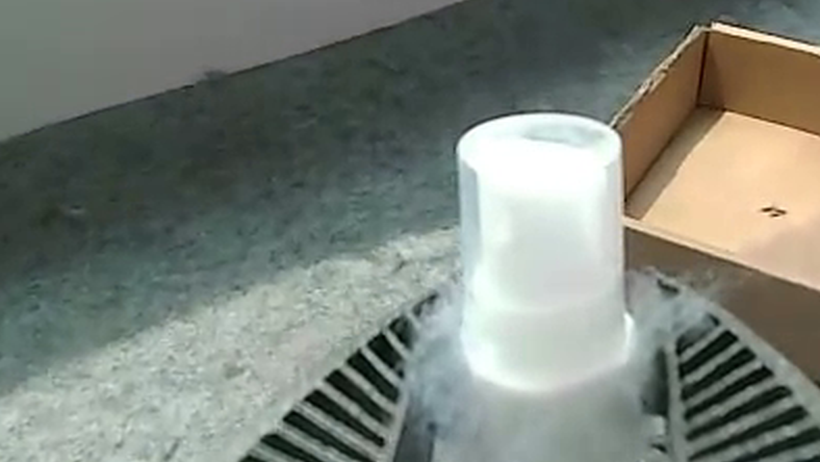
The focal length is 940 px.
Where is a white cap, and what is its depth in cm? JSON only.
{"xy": [537, 173], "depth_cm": 9.4}
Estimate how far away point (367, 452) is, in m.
0.095
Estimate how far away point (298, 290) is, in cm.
34.9
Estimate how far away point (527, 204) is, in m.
0.095
